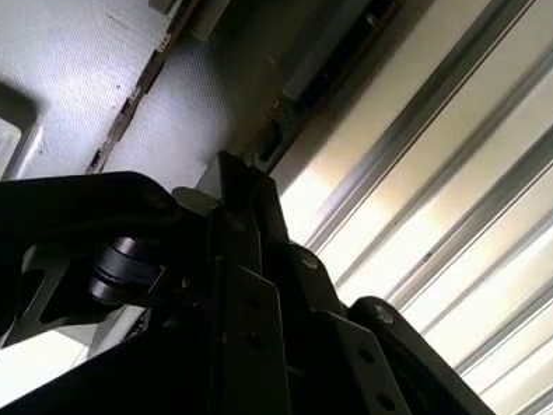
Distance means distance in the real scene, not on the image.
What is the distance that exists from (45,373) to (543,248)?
0.186m

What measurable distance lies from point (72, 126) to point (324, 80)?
71mm

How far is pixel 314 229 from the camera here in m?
0.183

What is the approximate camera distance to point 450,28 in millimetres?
153

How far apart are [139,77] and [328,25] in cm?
5.2

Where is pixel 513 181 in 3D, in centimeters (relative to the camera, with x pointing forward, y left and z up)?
(17.8, -7.2, 0.8)

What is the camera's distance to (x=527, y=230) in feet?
0.613

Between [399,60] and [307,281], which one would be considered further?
[399,60]

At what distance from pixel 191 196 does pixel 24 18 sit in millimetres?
66

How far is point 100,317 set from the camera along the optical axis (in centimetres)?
11.7

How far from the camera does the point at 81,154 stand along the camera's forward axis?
0.157 meters

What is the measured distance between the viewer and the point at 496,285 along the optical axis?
19.8 cm

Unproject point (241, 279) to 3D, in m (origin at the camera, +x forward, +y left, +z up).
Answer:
(0.095, 0.006, -0.012)

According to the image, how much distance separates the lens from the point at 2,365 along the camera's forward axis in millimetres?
206

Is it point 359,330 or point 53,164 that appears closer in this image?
point 359,330

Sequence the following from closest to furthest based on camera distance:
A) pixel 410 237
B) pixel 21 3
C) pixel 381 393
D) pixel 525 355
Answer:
1. pixel 381 393
2. pixel 21 3
3. pixel 410 237
4. pixel 525 355

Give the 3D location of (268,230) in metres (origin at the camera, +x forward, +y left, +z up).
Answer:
(0.128, 0.002, -0.005)

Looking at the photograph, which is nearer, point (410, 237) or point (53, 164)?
point (53, 164)

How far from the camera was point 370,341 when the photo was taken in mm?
98

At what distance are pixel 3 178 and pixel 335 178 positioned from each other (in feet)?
0.323

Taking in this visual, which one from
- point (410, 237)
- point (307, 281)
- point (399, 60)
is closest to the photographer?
point (307, 281)

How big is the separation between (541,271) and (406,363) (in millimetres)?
111

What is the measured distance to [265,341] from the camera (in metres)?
0.082
